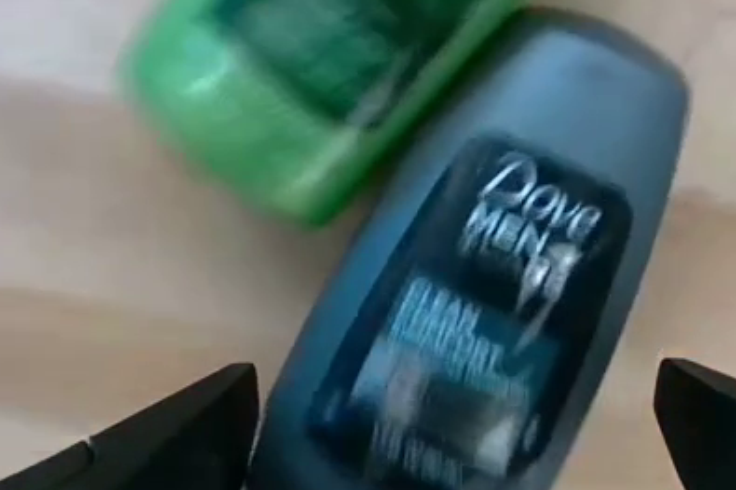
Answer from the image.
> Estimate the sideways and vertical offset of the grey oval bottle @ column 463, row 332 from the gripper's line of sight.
0.5 cm left, 2.5 cm up
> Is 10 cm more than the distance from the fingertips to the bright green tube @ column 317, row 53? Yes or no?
yes
